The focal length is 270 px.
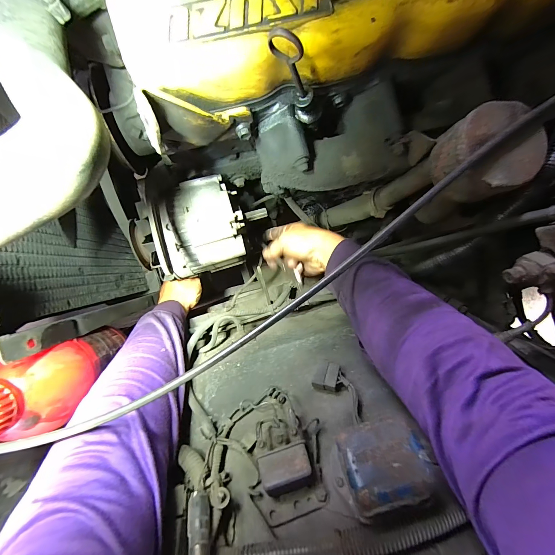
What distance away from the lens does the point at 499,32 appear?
0.977 ft

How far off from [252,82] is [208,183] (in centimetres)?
15.7

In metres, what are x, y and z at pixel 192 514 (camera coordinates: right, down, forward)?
(-0.071, 0.199, 0.230)

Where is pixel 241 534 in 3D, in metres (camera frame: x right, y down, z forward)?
(-0.033, 0.234, 0.250)

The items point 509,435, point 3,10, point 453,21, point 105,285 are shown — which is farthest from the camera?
point 105,285

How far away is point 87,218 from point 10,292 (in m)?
0.23

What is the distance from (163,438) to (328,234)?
1.007ft

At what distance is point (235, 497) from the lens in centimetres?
27.1

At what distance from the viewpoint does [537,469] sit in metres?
0.16

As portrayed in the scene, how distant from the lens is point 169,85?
24.7 cm

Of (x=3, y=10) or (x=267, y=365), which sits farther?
(x=267, y=365)

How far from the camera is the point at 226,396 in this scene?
34.5 cm

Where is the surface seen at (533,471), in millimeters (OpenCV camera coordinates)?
(149, 113, 159)

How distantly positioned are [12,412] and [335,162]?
15.55 inches

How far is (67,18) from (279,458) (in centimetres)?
43.8

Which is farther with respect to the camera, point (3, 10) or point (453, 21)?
point (453, 21)

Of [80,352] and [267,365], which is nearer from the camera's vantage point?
[80,352]

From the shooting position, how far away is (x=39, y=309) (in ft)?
0.96

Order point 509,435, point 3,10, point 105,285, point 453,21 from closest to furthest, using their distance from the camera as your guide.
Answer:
point 509,435, point 3,10, point 453,21, point 105,285

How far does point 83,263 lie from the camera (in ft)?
1.30

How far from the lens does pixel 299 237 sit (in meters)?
0.40

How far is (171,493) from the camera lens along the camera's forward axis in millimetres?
249

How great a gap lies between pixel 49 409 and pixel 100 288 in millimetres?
218
